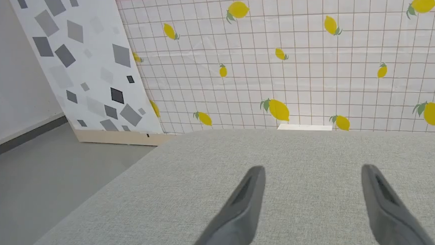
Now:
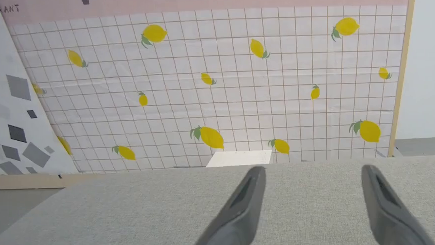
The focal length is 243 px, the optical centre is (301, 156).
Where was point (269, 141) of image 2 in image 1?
[331, 118]
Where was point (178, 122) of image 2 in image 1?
[251, 94]
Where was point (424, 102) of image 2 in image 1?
out of view
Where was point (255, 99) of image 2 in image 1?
[322, 75]
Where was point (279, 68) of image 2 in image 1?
[350, 45]
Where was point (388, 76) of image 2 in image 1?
out of view
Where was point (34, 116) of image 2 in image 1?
[132, 81]
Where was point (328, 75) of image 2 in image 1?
[398, 53]
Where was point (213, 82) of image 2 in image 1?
[286, 57]
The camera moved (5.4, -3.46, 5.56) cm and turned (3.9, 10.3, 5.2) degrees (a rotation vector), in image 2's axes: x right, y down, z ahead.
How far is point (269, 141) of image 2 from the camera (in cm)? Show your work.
Same point in image 1: (331, 118)
Lens distortion: small
Corrected for the turn = (331, 118) rotated by (-3.9, -10.3, -5.2) degrees = (284, 134)
Parallax in x = 284 − 269 = 15 px
Pixels from centre = 284 − 301 = -17 px
Depth = (focal length × move right − pixels from centre × move ahead) ÷ parallax = (243 × 5.4 − (-17) × 5.56) ÷ 15 = (1312.2 − (-94.52)) ÷ 15 = 1406.72 ÷ 15 = 93.8 cm
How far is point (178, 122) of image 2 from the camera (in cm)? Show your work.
Same point in image 1: (251, 94)
Lens distortion: small
Corrected for the turn = (251, 94) rotated by (-3.9, -10.3, -5.2) degrees = (199, 115)
Parallax in x = 199 − 178 = 21 px
Pixels from centre = 199 − 301 = -102 px
Depth = (focal length × move right − pixels from centre × move ahead) ÷ parallax = (243 × 5.4 − (-102) × 5.56) ÷ 21 = (1312.2 − (-567.12)) ÷ 21 = 1879.32 ÷ 21 = 89.5 cm
